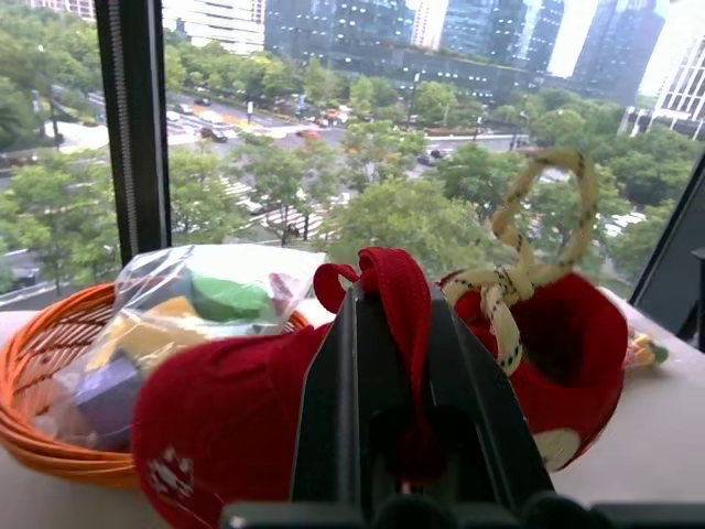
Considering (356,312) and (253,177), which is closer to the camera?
(356,312)

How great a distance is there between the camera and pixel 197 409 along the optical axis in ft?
0.402

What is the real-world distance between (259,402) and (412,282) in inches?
2.26

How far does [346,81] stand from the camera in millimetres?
881

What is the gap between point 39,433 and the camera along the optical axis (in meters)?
0.252

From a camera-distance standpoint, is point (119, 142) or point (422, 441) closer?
point (422, 441)

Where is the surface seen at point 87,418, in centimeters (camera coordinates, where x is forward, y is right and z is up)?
(27.5, -16.9, -9.6)

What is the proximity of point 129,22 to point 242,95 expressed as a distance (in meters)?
0.286

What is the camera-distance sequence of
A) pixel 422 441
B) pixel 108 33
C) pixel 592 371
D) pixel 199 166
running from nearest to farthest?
pixel 422 441, pixel 592 371, pixel 108 33, pixel 199 166

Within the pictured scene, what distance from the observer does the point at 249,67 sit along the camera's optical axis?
81.9 cm

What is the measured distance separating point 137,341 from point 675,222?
1.491 meters

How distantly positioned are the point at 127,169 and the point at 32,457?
514 mm

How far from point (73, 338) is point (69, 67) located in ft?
1.712

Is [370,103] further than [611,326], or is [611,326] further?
[370,103]

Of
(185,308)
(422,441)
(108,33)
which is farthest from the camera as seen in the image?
(108,33)

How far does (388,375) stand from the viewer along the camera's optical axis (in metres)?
0.065

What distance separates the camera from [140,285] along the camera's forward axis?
0.378 meters

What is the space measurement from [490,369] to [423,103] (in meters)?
0.963

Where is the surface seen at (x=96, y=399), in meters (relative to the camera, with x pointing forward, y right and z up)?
(0.277, -0.165, -0.085)

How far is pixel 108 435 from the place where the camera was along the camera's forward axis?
0.272 meters

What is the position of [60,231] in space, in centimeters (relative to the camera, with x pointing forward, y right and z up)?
(81.6, -55.4, 6.7)

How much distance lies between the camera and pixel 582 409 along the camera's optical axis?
0.389 feet

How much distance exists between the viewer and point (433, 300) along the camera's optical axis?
8.0cm
